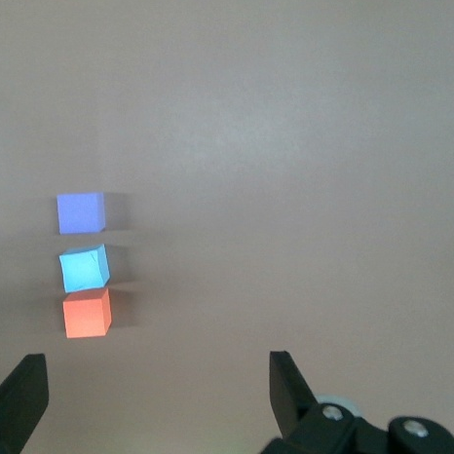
Q1. To find the sky-blue block near (85, 264) in a copy of this photo flipped top-to-bottom, should you look on the left or right?
[A] right [B] left
A1. [B]

Q2. After turning this image 90 degrees to the left, is the orange block near (87, 307) in the bottom or top half?
[A] top [B] bottom
A2. [B]

